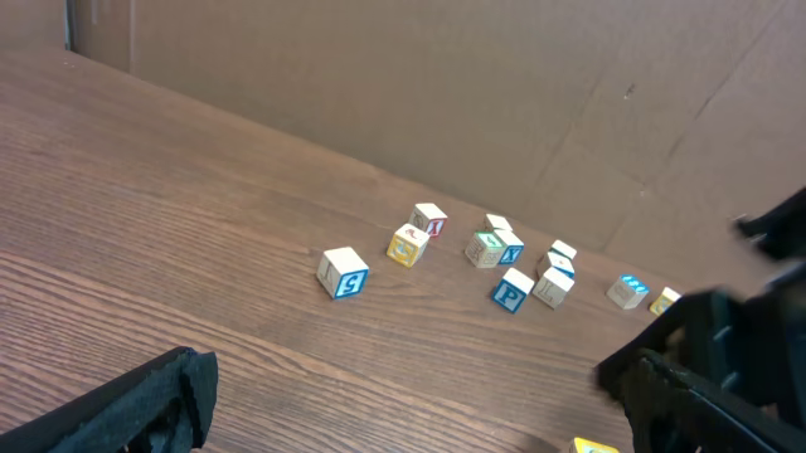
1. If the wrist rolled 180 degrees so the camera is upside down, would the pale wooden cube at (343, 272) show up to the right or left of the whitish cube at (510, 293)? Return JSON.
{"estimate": "right"}
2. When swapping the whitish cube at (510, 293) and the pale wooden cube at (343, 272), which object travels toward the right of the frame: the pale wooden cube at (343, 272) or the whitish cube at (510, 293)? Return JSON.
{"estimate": "the pale wooden cube"}
